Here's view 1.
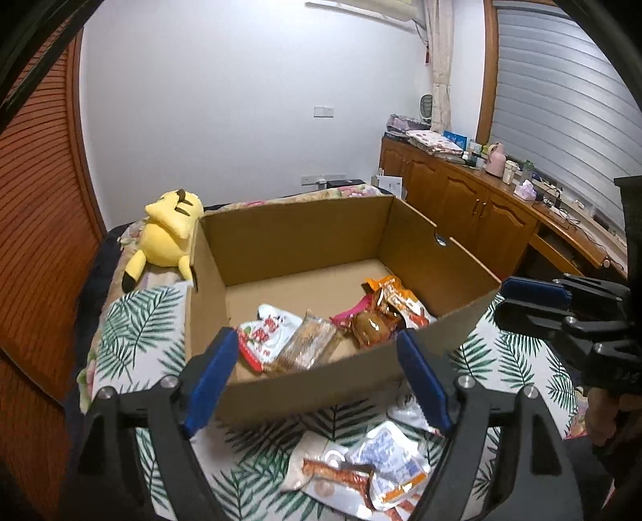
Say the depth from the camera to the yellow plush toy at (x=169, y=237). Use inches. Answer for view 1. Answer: ~28.7 in
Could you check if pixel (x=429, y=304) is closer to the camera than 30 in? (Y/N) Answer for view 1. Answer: Y
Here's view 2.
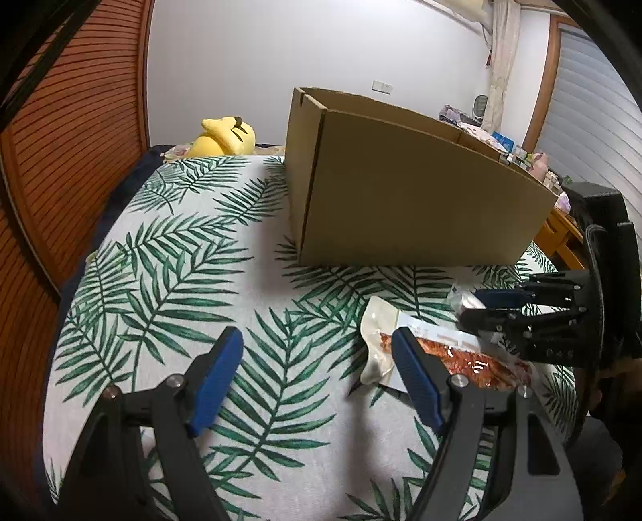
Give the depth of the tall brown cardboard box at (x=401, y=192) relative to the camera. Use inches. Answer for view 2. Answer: ~6.4 in
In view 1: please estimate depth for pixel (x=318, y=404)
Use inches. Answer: ~8.4 in
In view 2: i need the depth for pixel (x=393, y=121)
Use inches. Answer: ~13.1 in
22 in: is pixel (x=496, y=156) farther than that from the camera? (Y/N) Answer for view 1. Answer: Y
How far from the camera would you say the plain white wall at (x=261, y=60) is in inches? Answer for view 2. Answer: ~51.9 in
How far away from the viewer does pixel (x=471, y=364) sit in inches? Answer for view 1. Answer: ~10.8 in
